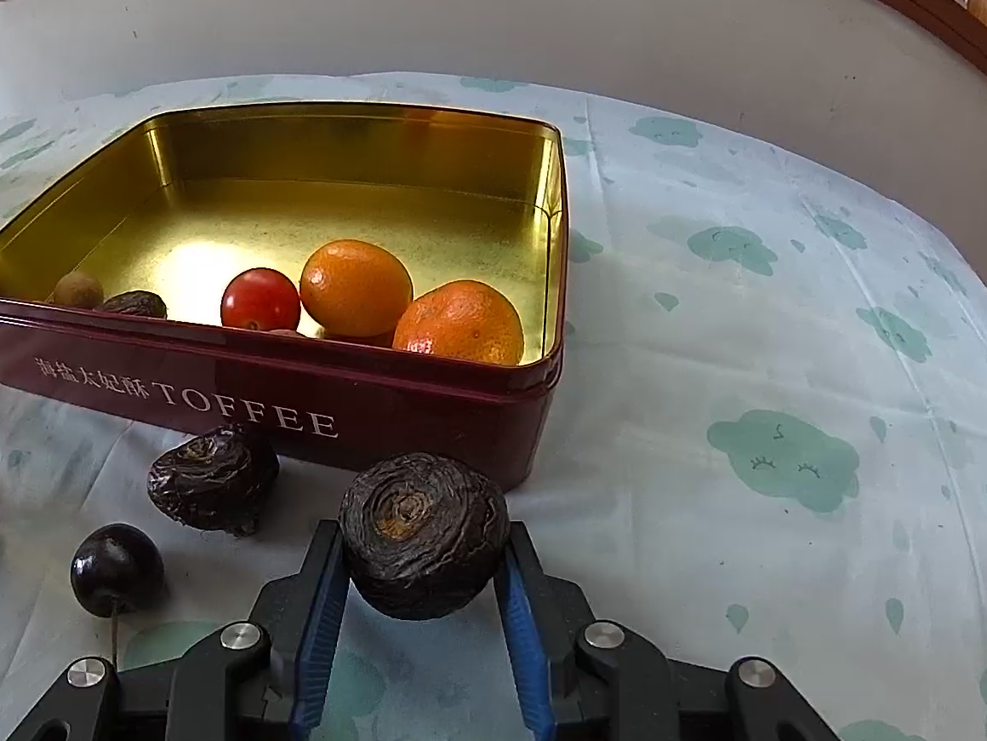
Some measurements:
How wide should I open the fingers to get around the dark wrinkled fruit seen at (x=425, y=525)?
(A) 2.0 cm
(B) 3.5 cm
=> B
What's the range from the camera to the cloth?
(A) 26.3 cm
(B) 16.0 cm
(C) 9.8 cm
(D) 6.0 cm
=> B
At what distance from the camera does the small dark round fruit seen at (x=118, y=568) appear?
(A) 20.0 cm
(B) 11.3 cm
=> B
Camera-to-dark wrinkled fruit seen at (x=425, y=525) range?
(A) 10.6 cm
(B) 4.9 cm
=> A
